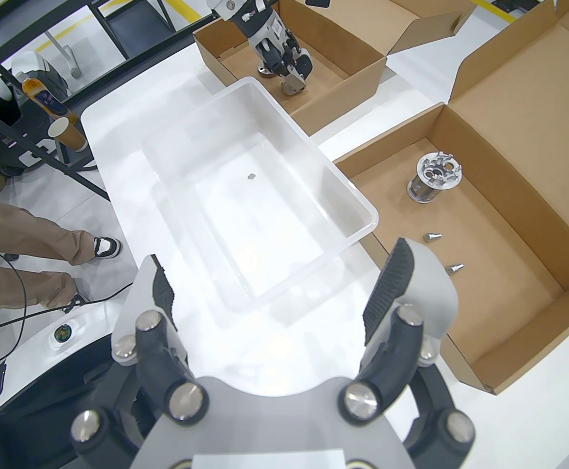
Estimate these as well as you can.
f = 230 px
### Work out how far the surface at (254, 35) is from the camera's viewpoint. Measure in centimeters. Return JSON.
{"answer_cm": 33.9}

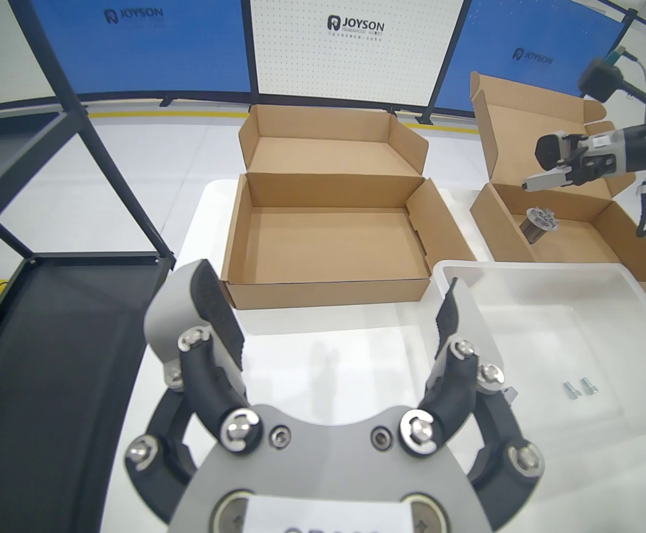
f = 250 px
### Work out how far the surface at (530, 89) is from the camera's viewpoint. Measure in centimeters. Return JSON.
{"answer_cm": 49.4}

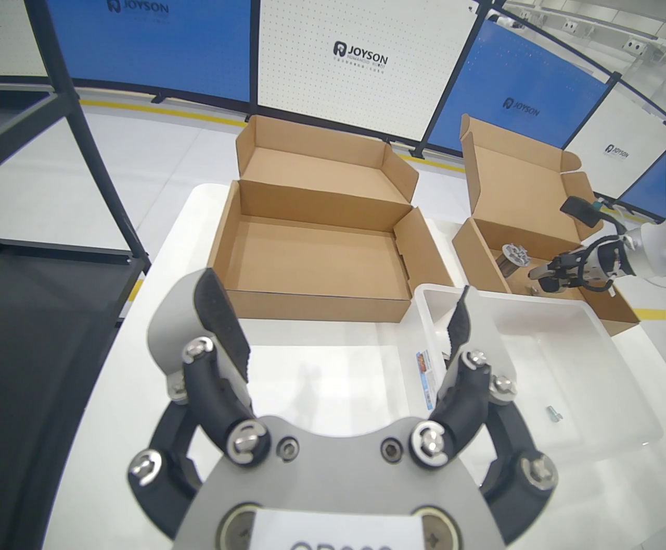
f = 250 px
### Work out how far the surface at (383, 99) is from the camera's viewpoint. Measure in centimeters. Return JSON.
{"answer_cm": 182.2}

